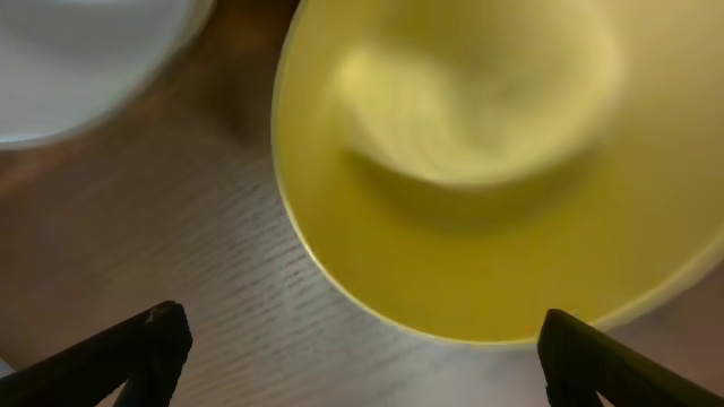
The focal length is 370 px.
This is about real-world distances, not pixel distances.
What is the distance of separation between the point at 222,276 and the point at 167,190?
0.134ft

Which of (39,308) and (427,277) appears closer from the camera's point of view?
(427,277)

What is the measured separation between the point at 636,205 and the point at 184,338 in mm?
137

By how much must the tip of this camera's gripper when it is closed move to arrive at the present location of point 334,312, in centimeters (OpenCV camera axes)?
(-1.0, 1.3, 6.4)

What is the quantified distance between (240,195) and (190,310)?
0.061 m

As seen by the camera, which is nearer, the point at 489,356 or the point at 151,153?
the point at 151,153

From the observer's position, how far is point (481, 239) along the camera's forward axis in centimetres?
13.1

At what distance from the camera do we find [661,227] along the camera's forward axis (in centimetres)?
10.7

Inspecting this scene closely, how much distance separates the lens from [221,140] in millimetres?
128

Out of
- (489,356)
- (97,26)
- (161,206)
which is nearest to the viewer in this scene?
(97,26)

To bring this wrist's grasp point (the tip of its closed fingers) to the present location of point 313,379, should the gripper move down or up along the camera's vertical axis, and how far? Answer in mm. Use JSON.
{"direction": "down", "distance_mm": 50}

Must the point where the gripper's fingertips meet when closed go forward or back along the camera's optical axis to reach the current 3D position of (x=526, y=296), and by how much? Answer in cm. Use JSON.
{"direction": "forward", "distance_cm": 2.0}

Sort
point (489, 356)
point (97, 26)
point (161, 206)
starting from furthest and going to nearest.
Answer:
point (489, 356) → point (161, 206) → point (97, 26)

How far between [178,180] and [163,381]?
0.239 ft

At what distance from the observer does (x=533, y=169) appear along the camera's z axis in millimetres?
131

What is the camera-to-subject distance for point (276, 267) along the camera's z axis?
5.87 inches

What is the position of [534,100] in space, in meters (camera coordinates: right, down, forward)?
(0.059, -0.034, 0.122)

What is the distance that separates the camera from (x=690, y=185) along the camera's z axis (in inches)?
4.10

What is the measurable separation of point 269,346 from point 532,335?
0.113 meters

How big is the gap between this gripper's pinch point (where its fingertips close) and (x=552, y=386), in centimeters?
4.9

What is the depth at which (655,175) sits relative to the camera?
0.365ft

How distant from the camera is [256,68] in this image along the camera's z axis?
0.389 ft

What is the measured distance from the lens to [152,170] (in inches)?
5.21

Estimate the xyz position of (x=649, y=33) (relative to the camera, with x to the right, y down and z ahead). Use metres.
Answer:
(0.088, -0.051, 0.110)

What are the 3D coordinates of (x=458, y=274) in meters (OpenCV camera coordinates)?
(0.033, 0.024, 0.122)

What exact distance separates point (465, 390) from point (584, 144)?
0.417 feet

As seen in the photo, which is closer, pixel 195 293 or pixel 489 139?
pixel 489 139
